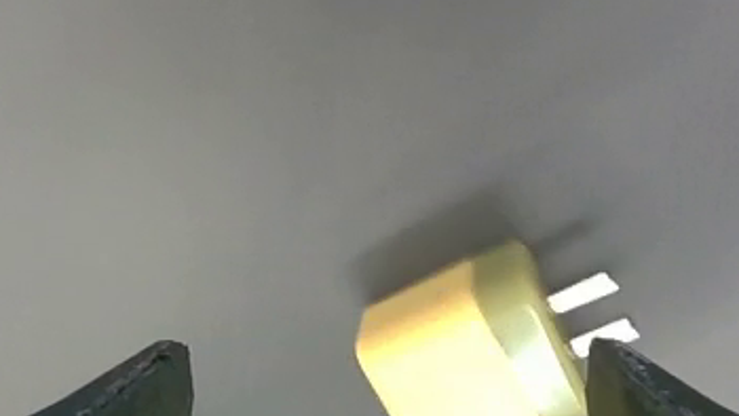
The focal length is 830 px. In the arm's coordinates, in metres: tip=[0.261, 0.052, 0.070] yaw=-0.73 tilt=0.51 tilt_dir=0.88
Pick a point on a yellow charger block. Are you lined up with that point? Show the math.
Yellow charger block: at (465, 360)
Spot straight below the gripper: (393, 253)
Gap right in the picture ~ 0.016 m
Gap up in the picture ~ -0.015 m
Picture right, in the arm's axes = (cos(yaw), sin(yaw)) = (cos(-0.73), sin(-0.73)) = (0.745, -0.667)
Picture up, in the arm's axes = (-sin(yaw), cos(yaw)) = (0.667, 0.745)
Move = gap right * picture right + gap up * picture up = 0.016 * (0.745, -0.667) + (-0.015) * (0.667, 0.745) = (0.002, -0.022) m
Goal = tip + move = (0.261, 0.052) + (0.002, -0.022) = (0.263, 0.030) m
Length of the move = sqrt(0.002**2 + (-0.022)**2) = 0.022 m
Lined up (within 0.02 m)? 0.022 >= 0.02, so no
